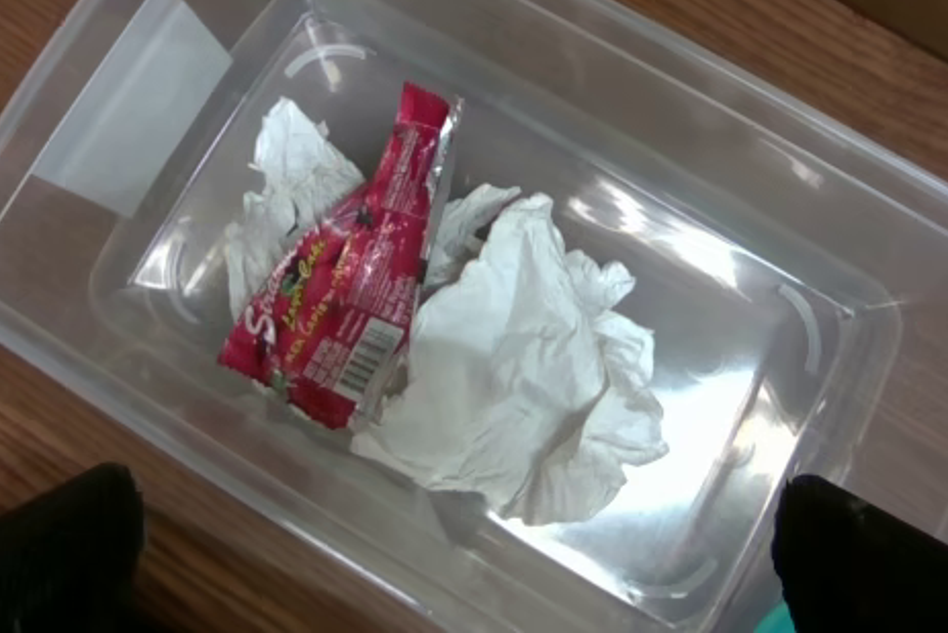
In the photo, the red snack wrapper is found to the left of the gripper.
The approach-axis offset between the TCP and the red snack wrapper is 15.4cm.
